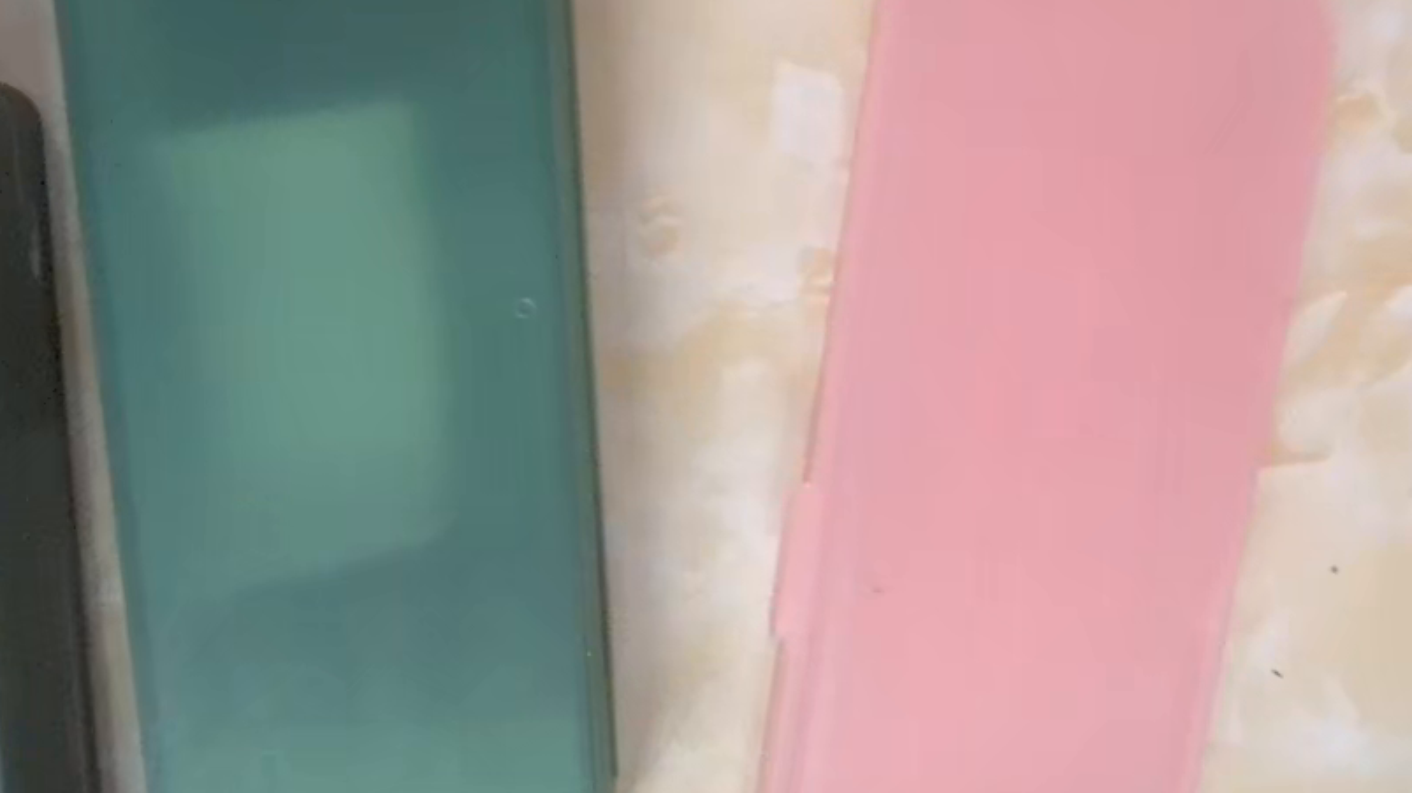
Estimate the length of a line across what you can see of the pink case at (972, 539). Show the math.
Actual size ≈ 8.3 cm
Opposite edges: (791, 507), (1232, 586)
Size in the image = √((1232 - 791)² + (586 - 507)²) = 448 px
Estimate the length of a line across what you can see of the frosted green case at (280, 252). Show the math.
Actual size ≈ 7.1 cm
Opposite edges: (91, 272), (579, 223)
Size in the image = √((579 - 91)² + (272 - 223)²) = 490 px
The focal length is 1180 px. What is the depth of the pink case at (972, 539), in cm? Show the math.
Depth = focal length · actual size / size in the image = 1180 · 8.3 / 448 = 21.9 cm
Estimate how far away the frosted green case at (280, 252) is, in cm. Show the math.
Depth = focal length · actual size / size in the image = 1180 · 7.1 / 490 = 17.1 cm
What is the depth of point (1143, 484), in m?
0.21
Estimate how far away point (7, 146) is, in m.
0.19
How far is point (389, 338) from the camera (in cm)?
17.7
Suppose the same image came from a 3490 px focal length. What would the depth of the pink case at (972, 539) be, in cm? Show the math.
Depth = focal length · actual size / size in the image = 3490 · 8.3 / 448 = 64.7 cm
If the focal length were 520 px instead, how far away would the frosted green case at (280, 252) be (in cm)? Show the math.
Depth = focal length · actual size / size in the image = 520 · 7.1 / 490 = 7.5 cm
